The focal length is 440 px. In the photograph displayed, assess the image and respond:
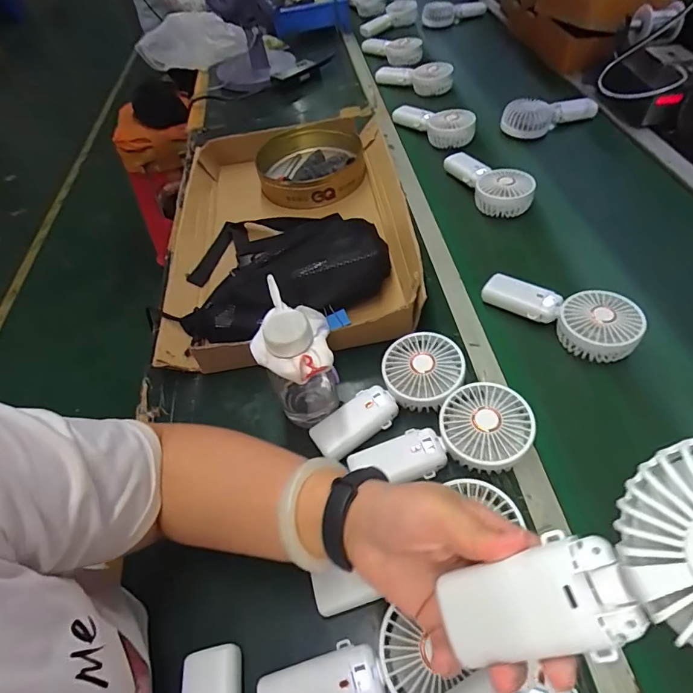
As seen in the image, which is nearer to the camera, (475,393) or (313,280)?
(475,393)

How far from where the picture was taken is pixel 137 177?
4.335 feet

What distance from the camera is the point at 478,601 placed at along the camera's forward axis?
224 mm

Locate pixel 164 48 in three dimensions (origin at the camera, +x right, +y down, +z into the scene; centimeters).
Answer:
(-44.2, -72.4, 106.5)

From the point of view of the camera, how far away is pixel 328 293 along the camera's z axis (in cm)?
55.2

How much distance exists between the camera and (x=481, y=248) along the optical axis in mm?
795

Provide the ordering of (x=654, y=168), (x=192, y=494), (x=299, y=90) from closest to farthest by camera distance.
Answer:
1. (x=192, y=494)
2. (x=654, y=168)
3. (x=299, y=90)

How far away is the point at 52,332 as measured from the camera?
4.539 feet

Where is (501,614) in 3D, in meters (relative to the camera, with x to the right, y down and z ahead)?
(0.076, 0.131, 0.214)

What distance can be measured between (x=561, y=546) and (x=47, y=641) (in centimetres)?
25.4

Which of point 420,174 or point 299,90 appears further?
point 299,90

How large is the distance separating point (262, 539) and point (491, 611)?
17.2cm

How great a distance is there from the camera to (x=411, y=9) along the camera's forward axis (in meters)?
1.202

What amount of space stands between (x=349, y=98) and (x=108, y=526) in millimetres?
1006

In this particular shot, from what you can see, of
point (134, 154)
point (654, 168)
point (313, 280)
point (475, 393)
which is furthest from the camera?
point (134, 154)

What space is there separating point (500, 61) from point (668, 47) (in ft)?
1.403

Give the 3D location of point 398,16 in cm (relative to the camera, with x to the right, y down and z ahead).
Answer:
(14.3, -91.2, 121.2)

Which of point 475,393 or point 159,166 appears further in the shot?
point 159,166

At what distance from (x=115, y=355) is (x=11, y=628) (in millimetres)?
1371

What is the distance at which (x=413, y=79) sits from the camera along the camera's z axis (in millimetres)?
955

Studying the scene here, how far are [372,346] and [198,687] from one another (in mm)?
366

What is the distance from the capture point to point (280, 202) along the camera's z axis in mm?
730

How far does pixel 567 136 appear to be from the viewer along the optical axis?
0.840 metres
